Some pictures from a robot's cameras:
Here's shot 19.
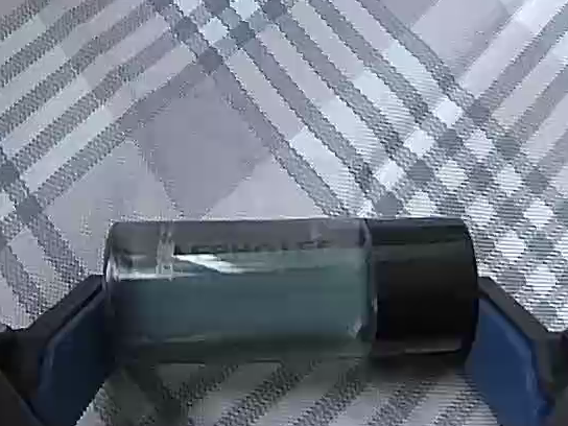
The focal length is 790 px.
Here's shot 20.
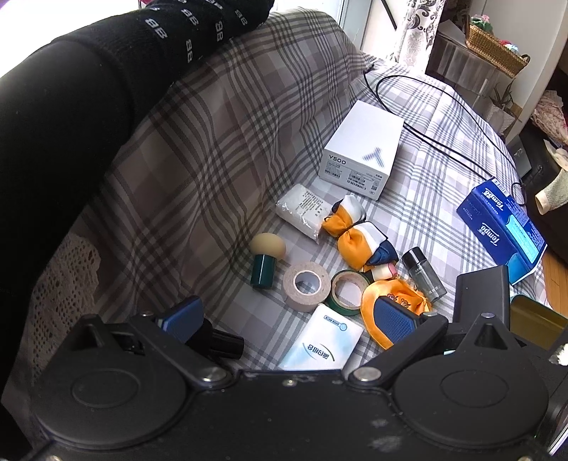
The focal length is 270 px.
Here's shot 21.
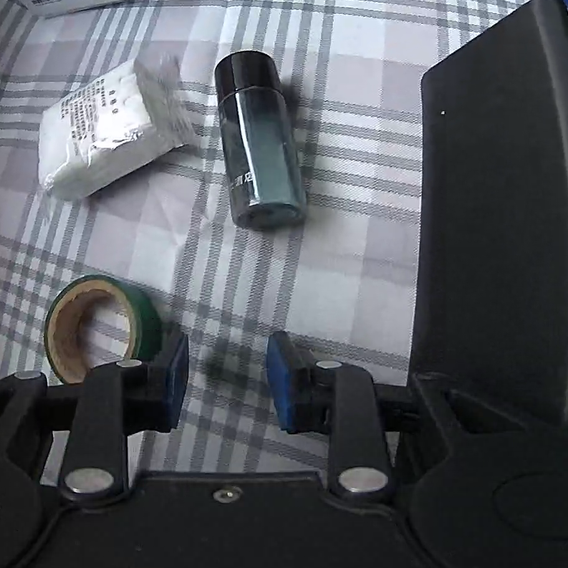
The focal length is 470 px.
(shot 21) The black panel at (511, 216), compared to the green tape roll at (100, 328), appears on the right side in the image.
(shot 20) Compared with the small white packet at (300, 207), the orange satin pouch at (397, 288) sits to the right in the photo.
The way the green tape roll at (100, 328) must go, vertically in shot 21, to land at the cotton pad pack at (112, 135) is up.
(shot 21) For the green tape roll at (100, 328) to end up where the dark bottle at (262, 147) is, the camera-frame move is 2.6 in right, 2.8 in up and 1.1 in back.
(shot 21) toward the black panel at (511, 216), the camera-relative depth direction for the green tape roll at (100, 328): closer
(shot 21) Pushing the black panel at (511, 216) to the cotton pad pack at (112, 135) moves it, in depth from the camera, farther
